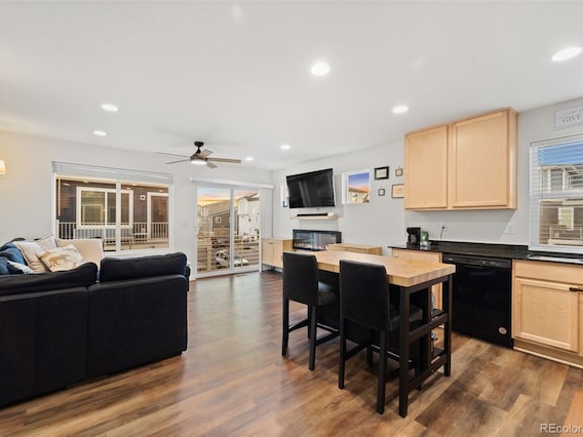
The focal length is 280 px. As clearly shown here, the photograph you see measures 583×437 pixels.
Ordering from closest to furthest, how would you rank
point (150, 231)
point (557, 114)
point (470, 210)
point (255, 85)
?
point (255, 85) < point (557, 114) < point (470, 210) < point (150, 231)

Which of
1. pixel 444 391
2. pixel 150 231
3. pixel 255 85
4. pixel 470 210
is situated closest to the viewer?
pixel 444 391

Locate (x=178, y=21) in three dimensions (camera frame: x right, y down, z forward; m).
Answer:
(-0.74, -1.28, 1.78)

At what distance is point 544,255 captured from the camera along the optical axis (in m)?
3.02

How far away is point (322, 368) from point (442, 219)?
278 centimetres

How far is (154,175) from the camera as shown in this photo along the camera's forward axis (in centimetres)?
542

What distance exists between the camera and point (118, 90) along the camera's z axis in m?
2.73

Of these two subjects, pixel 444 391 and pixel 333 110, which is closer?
pixel 444 391

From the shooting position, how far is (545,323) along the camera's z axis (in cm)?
279

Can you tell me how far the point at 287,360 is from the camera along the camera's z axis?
262cm

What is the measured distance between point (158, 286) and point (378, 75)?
8.86ft

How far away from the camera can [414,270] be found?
2128 mm

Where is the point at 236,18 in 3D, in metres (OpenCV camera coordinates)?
(-0.35, -1.27, 1.78)

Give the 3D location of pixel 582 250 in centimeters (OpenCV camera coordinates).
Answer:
(299, 33, 306)

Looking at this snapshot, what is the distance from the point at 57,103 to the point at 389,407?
14.1 feet

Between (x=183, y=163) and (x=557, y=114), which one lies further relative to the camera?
(x=183, y=163)

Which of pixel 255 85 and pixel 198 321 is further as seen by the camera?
pixel 198 321

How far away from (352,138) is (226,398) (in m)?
3.84

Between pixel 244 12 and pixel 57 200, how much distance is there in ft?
15.8

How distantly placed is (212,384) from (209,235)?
4.49 m

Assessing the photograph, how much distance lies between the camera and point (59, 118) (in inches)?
136

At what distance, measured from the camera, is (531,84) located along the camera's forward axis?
8.91 feet

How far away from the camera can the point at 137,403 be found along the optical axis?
1945 millimetres
